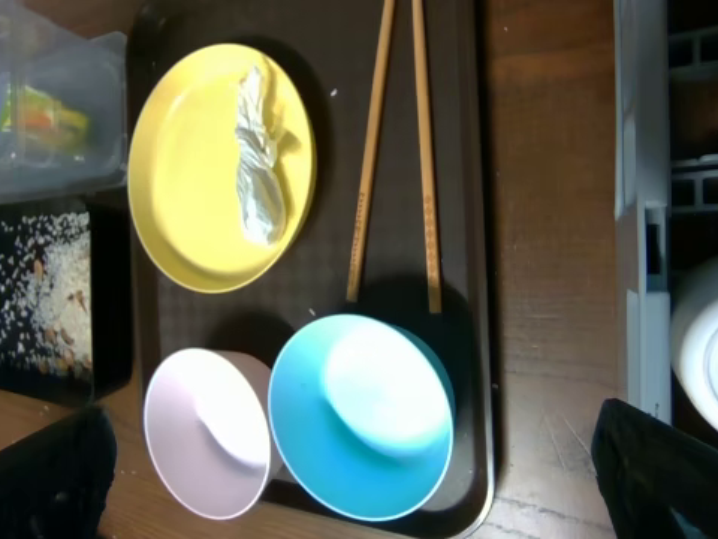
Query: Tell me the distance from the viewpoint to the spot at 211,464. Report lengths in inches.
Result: Approximately 14.8 inches.
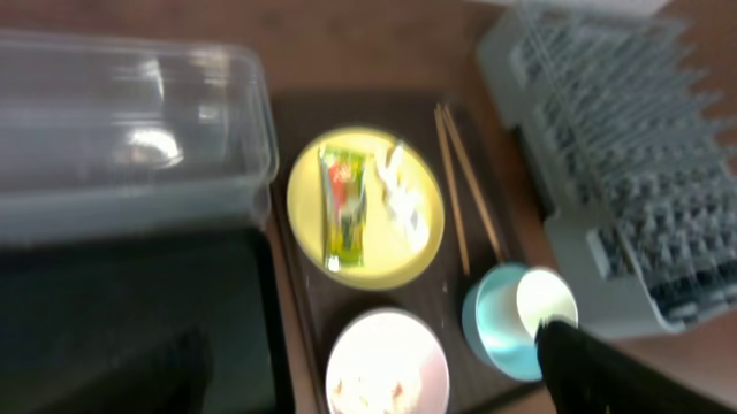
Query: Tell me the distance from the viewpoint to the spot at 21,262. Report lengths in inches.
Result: Approximately 12.0 inches.
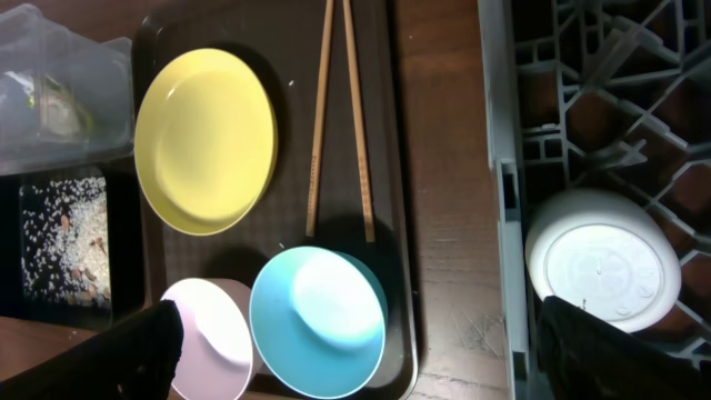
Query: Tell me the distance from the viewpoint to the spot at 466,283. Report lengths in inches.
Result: Approximately 11.1 inches.
